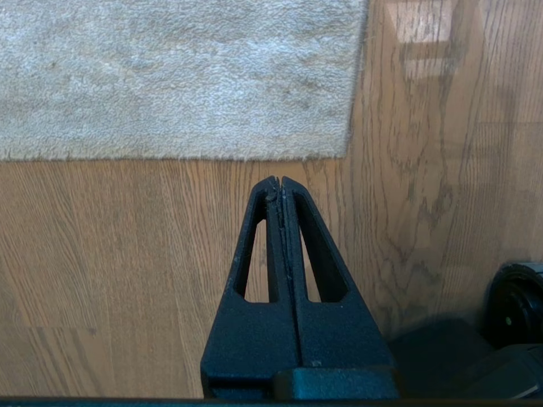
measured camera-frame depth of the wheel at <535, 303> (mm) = 435
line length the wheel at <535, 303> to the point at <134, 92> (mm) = 522
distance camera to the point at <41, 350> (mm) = 594
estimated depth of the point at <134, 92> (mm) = 411
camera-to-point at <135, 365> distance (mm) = 602
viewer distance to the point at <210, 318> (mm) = 557
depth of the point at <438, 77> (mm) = 424
